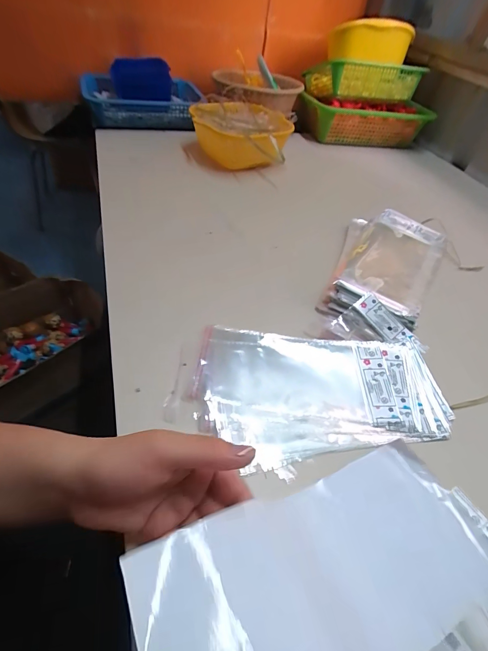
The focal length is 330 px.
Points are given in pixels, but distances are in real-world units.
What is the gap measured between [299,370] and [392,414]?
0.345ft

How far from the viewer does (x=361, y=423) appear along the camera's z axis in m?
0.341

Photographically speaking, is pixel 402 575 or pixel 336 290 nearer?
pixel 402 575

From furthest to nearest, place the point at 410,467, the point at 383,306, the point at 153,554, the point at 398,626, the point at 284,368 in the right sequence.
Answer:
the point at 383,306 > the point at 284,368 > the point at 410,467 > the point at 398,626 > the point at 153,554

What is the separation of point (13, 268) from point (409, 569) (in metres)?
1.247

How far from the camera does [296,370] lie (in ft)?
1.228

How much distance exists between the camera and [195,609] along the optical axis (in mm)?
179

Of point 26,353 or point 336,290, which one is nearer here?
point 336,290

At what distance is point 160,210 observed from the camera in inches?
41.29

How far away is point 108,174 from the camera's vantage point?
977 millimetres

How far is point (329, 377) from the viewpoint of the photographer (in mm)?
371

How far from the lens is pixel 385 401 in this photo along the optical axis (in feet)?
1.160

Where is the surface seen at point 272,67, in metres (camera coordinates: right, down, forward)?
(0.093, -0.830, 1.069)

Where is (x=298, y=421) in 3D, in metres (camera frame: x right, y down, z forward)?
(0.055, 0.097, 0.335)

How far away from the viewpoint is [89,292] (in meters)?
0.960

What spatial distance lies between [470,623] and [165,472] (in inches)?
9.87

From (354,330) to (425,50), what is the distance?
972 millimetres

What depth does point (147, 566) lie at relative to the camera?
0.608ft

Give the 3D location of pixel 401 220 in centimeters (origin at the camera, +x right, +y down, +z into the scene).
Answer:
(27.1, -18.1, 57.0)

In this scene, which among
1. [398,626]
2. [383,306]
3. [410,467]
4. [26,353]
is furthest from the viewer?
[26,353]

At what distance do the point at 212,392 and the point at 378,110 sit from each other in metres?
0.973

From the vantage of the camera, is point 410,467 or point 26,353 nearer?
point 410,467

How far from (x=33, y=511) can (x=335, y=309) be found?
0.376 metres
